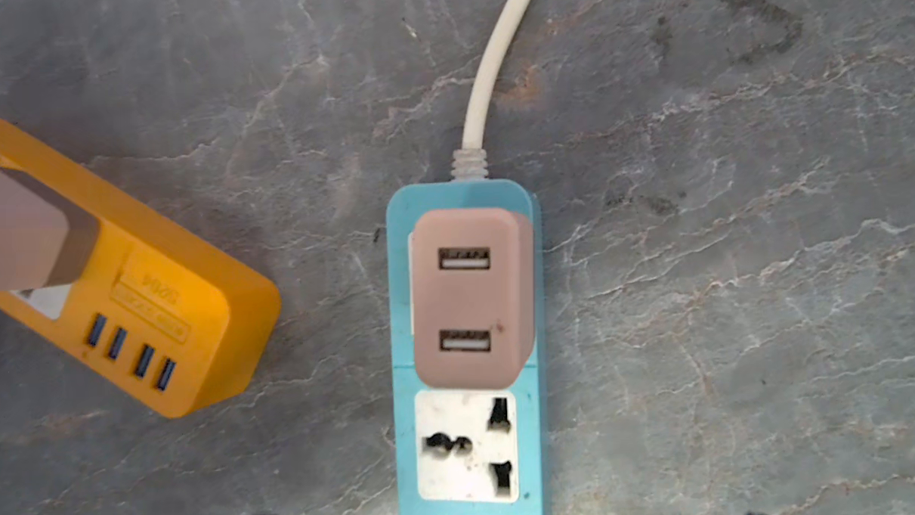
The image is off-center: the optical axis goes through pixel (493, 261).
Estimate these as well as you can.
Prompt: What are the camera-frame x, y, z coordinates of the plug, in millimeters? The axes are x forward, y right, z up.
Response: (119, -8, -9)

